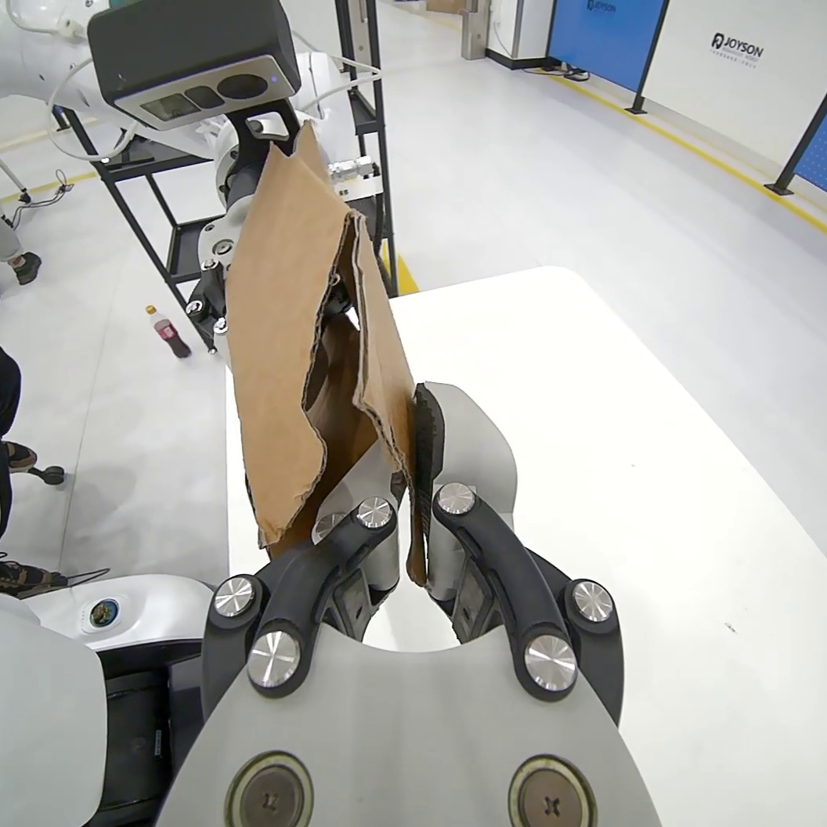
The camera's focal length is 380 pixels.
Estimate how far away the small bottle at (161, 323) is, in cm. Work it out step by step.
Physical span ≈ 24.7 cm
Endpoints: (148, 305), (185, 357)
Span in the image = √((185 - 148)² + (357 - 305)²) = 64 px
Distance from the camera = focal length · physical span / span in the image = 380 · 24.7 / 64 = 146.7 cm
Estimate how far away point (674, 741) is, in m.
0.29
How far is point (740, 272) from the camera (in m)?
1.68
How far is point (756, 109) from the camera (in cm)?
207.8
